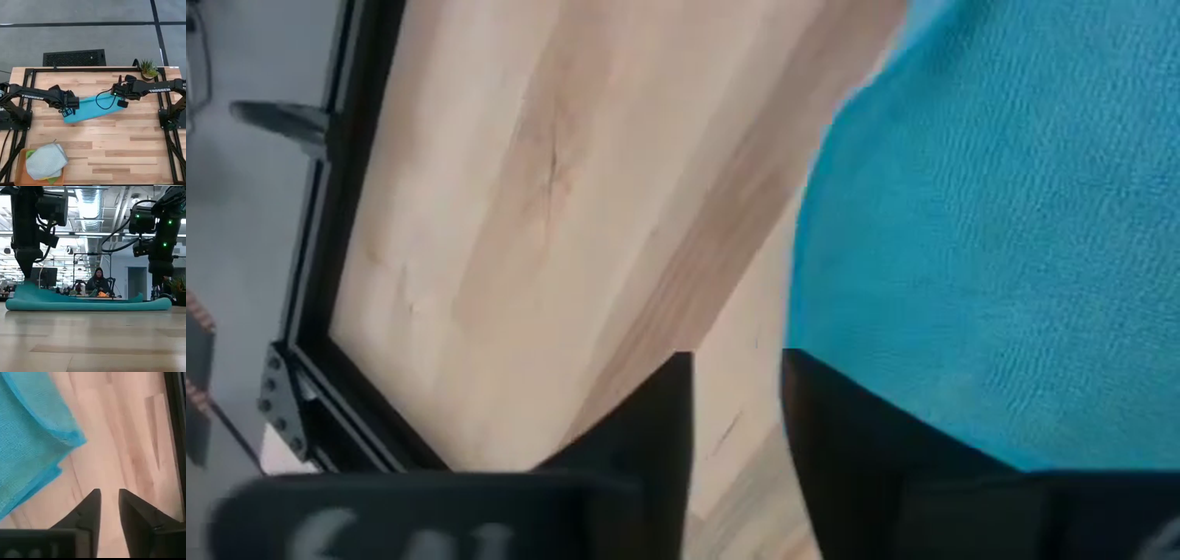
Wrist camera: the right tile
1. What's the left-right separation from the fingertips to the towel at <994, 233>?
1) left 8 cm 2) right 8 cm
2) right 8 cm
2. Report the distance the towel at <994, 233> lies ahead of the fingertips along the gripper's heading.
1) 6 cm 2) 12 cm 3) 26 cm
1) 6 cm
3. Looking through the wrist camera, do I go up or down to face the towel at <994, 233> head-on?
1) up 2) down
1) up
